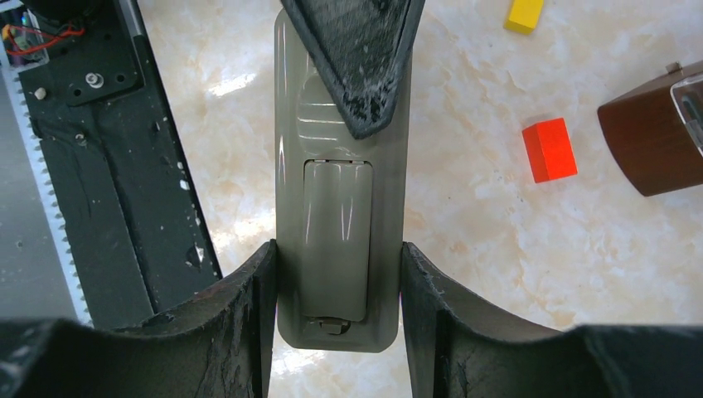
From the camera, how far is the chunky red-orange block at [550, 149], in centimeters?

Approx. 29.9 cm.

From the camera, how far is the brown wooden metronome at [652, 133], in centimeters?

Approx. 28.4 cm.

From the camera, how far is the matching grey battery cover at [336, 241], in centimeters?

Approx. 12.5 cm.

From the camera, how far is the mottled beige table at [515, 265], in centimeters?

Approx. 32.1 cm.

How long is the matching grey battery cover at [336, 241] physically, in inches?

Approx. 2.2 in.

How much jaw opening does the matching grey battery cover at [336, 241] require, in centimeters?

Approx. 2.3 cm.

